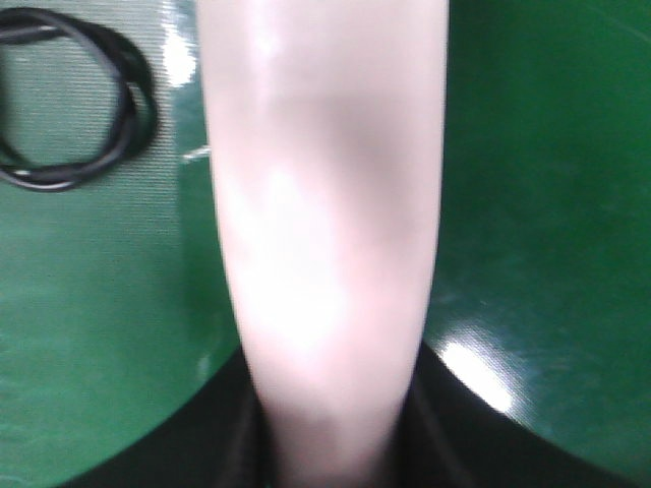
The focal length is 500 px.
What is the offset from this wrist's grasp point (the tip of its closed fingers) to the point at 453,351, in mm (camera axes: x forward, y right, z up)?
(60, 45, -15)

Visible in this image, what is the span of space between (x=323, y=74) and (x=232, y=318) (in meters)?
0.120

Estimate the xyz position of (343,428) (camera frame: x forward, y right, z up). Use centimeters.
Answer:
(9.1, 0.3, -3.6)

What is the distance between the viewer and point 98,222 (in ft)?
0.534

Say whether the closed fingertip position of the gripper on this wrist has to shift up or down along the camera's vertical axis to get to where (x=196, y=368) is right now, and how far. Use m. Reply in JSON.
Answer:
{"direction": "down", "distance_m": 0.021}

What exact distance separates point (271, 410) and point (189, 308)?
0.089 meters

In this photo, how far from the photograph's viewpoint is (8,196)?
159 mm

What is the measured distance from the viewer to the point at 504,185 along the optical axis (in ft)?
0.522

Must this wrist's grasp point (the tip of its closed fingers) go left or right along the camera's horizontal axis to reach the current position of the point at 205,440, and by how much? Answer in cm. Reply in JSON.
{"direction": "left", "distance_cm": 1.7}

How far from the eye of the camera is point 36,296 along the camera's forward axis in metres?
0.170

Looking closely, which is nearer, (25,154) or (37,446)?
(25,154)

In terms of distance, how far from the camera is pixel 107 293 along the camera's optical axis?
0.560ft

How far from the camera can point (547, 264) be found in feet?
0.558

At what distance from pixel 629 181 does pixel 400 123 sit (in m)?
0.116

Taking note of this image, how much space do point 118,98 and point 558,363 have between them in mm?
173

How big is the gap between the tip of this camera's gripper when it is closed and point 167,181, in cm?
7.7

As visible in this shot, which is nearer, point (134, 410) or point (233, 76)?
point (233, 76)

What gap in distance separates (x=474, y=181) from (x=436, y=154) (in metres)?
0.075

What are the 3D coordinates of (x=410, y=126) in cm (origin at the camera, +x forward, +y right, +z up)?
(8.0, 1.3, 1.6)

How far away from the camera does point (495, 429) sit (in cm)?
7.1

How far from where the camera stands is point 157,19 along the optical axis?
0.142 m

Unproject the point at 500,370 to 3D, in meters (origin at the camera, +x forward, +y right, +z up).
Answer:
(0.184, 0.064, -0.053)

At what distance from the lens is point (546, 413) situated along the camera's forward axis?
7.58 inches

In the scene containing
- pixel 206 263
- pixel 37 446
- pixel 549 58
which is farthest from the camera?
pixel 37 446

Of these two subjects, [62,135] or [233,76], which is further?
[62,135]

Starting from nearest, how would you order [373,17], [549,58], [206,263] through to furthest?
[373,17] < [549,58] < [206,263]

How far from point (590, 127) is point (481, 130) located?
0.033 meters
